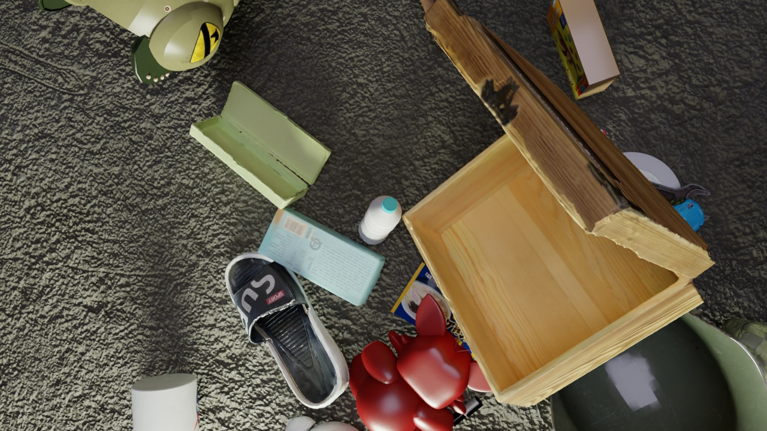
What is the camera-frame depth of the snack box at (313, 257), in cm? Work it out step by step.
Opposite edges: (268, 227), (375, 284)
True size across the line of sight ≈ 17.7 cm
Apparent size = sqrt((375 - 268)^2 + (284 - 227)^2) = 121 px
Focal length ≈ 550 px
Distance from the camera = focal length * true size / apparent size = 550 * 17.7 / 121 = 80.5 cm
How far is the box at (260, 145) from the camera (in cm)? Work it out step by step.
Opposite edges: (210, 118), (304, 195)
True size across the line of sight ≈ 17.9 cm
Apparent size = sqrt((304 - 210)^2 + (195 - 118)^2) = 122 px
Distance from the camera = focal length * true size / apparent size = 550 * 17.9 / 122 = 80.7 cm
